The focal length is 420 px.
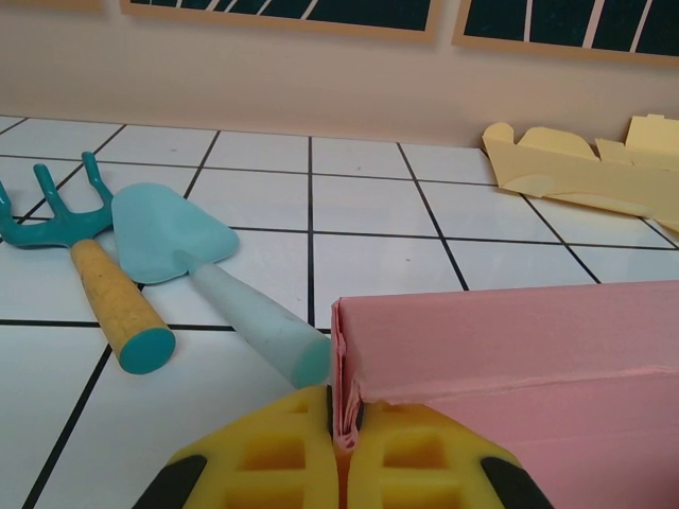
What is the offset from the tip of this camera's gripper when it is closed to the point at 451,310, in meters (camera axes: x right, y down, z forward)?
(0.025, -0.022, 0.005)

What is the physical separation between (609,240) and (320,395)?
1.118 feet

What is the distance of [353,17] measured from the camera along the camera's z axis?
1.441 ft

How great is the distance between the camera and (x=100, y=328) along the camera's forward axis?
21.4 cm

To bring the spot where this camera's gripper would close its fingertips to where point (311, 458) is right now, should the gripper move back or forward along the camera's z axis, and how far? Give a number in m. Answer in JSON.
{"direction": "back", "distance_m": 0.030}

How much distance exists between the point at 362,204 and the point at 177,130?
23.4cm

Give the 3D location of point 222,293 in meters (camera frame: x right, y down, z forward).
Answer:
(-0.060, 0.019, 0.219)

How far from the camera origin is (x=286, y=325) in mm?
185

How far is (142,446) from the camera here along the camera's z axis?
166 millimetres

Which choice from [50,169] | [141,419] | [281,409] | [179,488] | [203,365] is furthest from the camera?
[50,169]

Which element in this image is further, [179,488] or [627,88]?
[627,88]

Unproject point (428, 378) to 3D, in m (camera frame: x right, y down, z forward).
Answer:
(0.017, 0.023, 0.078)

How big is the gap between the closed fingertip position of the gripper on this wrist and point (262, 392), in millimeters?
109

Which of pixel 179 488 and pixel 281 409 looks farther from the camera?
pixel 281 409

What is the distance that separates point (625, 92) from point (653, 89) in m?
0.03

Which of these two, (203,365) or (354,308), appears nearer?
(354,308)

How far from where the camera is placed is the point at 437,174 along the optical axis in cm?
41.6

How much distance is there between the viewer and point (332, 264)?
0.28 metres

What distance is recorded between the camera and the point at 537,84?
48.8 centimetres

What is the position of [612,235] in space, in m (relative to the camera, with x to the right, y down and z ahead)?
(0.229, -0.017, 0.346)

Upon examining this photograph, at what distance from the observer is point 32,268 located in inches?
9.72

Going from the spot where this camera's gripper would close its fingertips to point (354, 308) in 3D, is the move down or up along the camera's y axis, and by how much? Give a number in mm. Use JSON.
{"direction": "up", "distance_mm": 22}

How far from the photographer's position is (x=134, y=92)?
1.539ft

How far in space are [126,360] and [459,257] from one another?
21.8 cm

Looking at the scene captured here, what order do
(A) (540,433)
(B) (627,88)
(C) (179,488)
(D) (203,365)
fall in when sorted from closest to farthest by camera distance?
1. (C) (179,488)
2. (A) (540,433)
3. (D) (203,365)
4. (B) (627,88)

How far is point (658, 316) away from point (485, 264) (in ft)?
0.65

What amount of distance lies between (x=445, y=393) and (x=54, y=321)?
0.710ft
